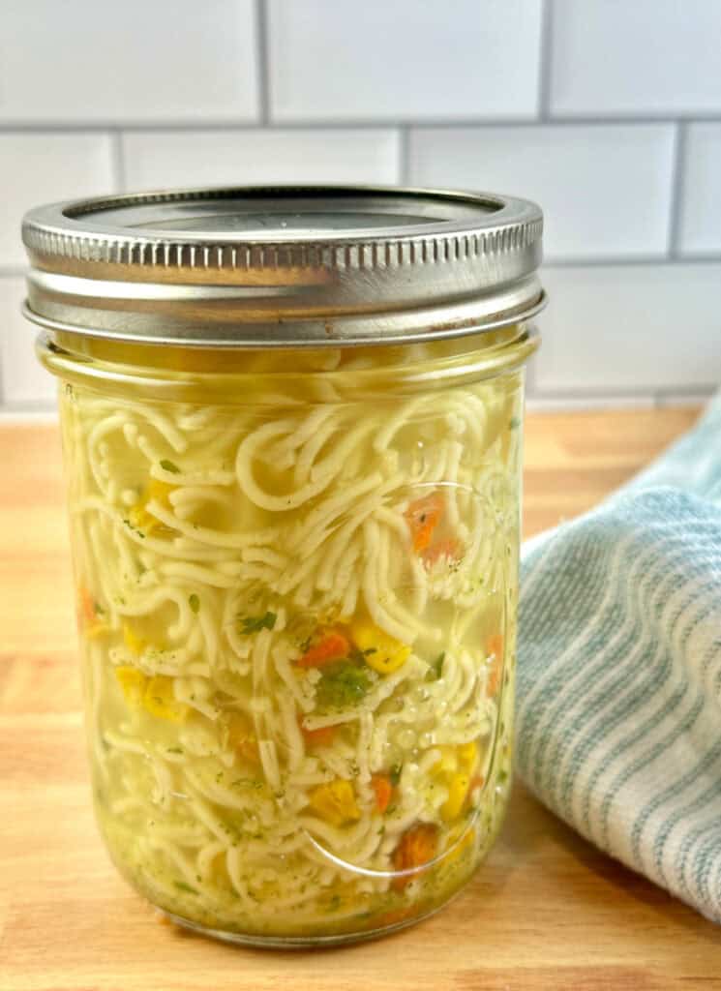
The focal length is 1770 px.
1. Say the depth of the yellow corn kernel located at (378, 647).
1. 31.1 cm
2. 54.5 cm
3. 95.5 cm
1
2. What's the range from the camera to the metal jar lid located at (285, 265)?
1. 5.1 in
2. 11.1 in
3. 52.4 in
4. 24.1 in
2
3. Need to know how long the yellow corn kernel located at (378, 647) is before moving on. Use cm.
1.1 cm.
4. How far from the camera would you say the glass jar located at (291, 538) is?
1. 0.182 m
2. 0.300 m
2
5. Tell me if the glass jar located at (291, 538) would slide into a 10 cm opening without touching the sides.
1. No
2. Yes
2
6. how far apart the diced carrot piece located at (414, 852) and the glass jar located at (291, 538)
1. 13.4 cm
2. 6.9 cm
2
